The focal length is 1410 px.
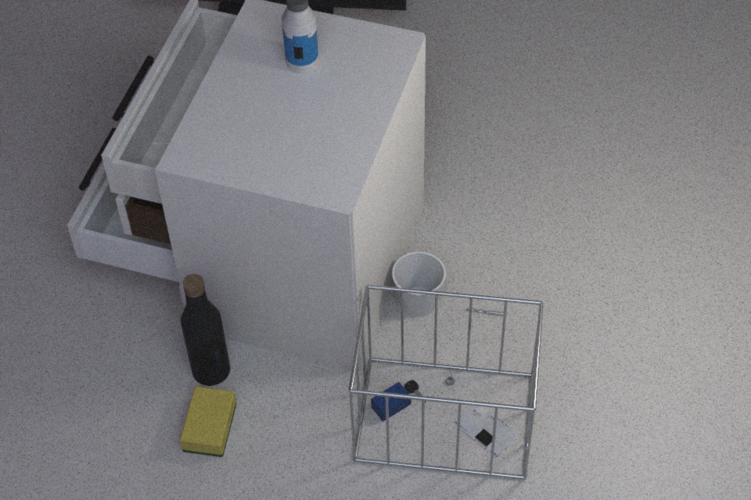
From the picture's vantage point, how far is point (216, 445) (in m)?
2.078

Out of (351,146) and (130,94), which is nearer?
(351,146)

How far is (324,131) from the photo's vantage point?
1975 millimetres

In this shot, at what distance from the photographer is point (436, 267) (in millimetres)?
2236

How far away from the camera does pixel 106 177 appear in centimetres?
221.4

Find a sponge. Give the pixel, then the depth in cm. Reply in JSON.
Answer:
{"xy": [208, 421], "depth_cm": 210.2}

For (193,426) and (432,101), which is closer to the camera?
(193,426)

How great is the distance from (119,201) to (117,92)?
22.54 inches

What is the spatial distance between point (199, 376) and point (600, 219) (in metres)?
0.720

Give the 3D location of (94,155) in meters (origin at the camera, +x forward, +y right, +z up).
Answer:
(2.477, -0.494, 0.167)

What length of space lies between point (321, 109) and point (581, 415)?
610 millimetres

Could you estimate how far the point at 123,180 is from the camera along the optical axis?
6.590 feet

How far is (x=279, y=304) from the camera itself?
2.107m

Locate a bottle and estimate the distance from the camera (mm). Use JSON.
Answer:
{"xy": [300, 37], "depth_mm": 1988}

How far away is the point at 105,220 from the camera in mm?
2230

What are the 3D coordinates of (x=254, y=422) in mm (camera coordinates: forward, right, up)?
(2141, -183, -262)

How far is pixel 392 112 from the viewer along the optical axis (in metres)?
1.995

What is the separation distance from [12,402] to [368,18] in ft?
3.297

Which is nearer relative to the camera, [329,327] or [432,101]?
[329,327]
